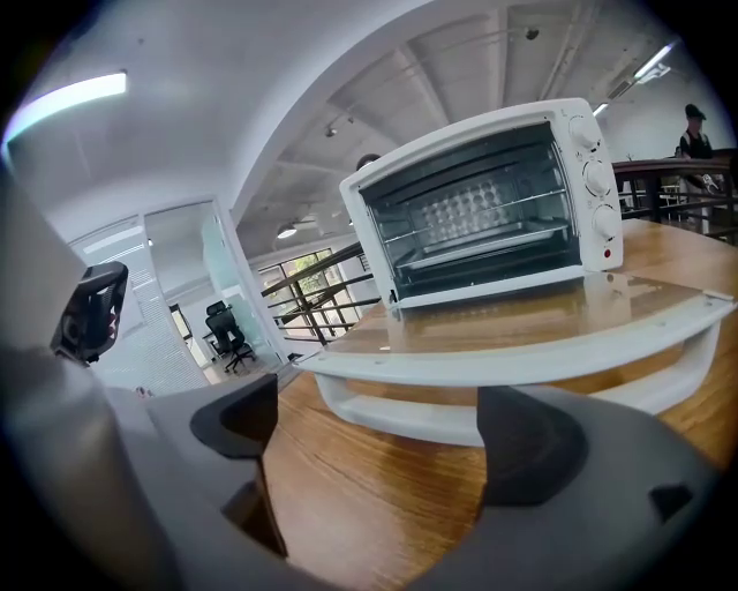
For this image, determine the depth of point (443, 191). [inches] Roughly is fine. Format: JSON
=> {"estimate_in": 16}
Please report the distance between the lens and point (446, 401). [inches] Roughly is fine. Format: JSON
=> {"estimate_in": 6}
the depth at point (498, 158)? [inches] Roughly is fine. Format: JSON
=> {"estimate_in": 9}
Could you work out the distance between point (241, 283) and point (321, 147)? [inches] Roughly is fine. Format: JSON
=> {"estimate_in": 130}
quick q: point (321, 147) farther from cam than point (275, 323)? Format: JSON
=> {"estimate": true}
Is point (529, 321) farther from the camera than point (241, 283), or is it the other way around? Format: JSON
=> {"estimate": "point (241, 283)"}
